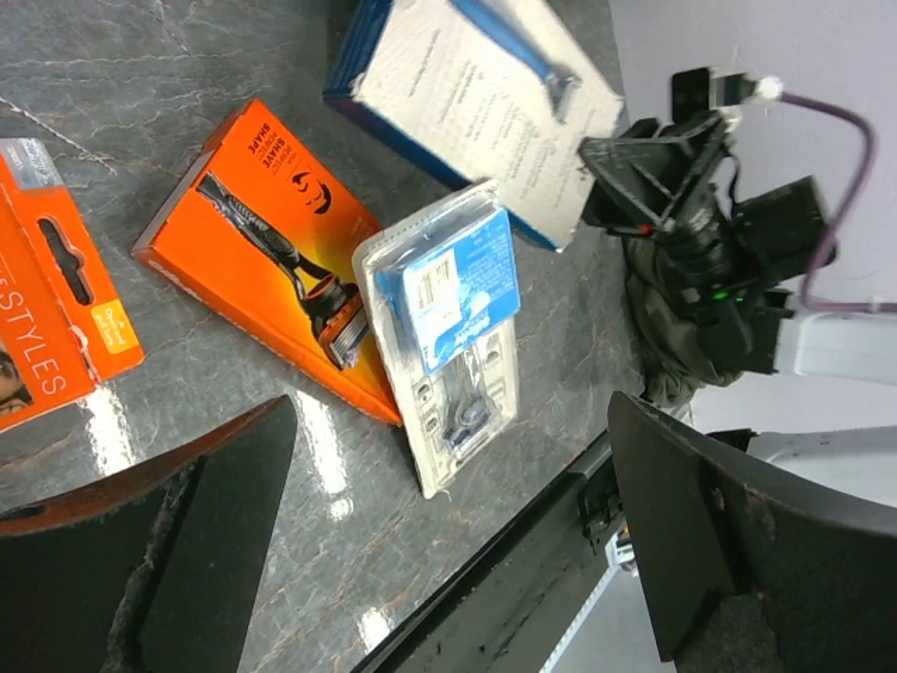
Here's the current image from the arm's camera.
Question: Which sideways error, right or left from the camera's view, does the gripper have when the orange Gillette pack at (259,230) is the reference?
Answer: right

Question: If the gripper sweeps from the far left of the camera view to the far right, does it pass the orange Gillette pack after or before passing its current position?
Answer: before

